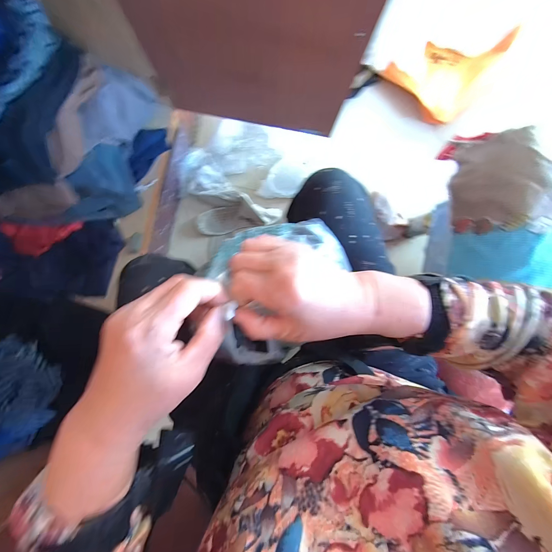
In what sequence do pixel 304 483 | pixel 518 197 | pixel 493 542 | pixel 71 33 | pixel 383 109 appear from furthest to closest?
pixel 383 109
pixel 71 33
pixel 518 197
pixel 304 483
pixel 493 542

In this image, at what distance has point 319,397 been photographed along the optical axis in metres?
0.29

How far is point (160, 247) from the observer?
73.4cm

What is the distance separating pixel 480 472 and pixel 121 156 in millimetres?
738

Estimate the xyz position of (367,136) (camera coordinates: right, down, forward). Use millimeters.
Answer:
(328, -498, 921)

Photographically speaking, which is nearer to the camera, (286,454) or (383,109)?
(286,454)

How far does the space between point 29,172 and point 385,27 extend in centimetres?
96.2

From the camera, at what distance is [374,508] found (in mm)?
183

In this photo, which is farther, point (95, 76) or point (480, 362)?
point (95, 76)

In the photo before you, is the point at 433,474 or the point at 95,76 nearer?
the point at 433,474

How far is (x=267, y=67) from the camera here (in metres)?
0.49

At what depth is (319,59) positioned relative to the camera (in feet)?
1.59

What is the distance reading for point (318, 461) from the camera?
8.79 inches

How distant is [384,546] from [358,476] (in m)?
0.04

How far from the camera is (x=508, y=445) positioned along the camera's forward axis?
0.550 ft

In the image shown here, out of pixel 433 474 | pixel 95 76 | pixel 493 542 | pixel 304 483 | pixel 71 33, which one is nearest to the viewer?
pixel 493 542

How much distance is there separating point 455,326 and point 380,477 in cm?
13.1

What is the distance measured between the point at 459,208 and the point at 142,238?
699 millimetres

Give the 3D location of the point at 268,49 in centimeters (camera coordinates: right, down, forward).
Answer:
(-1.3, -42.3, 47.9)

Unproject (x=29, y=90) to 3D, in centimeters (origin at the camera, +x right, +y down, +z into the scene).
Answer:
(-40.9, -30.8, 42.6)

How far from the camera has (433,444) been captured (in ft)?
0.65

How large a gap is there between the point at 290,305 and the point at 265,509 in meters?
0.17

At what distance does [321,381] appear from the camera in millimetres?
340
